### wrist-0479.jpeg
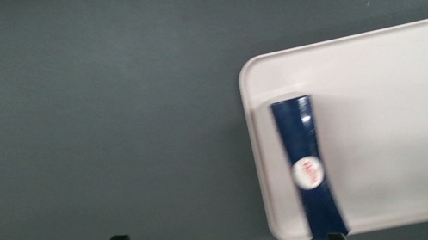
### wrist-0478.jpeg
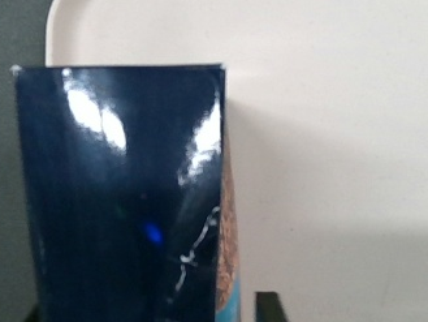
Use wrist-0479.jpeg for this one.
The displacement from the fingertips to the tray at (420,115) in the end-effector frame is 23.2cm to the right, 2.3cm up and 26.9cm forward.
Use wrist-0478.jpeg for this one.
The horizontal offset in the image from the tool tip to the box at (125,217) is 0.4cm to the left.
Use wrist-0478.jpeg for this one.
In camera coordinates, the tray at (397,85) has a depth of 20.5cm.
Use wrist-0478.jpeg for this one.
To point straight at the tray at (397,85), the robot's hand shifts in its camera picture up.
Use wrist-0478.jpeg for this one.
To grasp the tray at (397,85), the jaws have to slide right.
